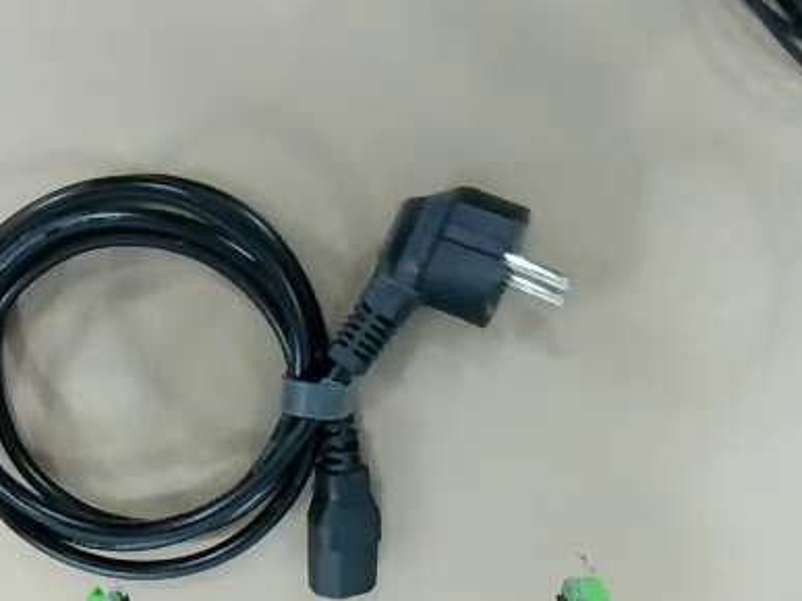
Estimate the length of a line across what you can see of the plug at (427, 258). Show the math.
Physical size ≈ 3.3 cm
Edge pixels: (408, 202), (447, 313)
Apparent size = √((447 − 408)² + (313 − 202)²) = 118 px
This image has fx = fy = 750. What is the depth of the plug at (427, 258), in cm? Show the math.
Depth = focal length × physical size ÷ apparent size = 750 × 3.3 ÷ 118 = 21.0 cm
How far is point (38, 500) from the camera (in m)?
0.221
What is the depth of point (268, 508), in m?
0.241
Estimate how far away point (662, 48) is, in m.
0.214
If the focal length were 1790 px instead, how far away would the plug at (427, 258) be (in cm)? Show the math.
Depth = focal length × physical size ÷ apparent size = 1790 × 3.3 ÷ 118 = 50.1 cm
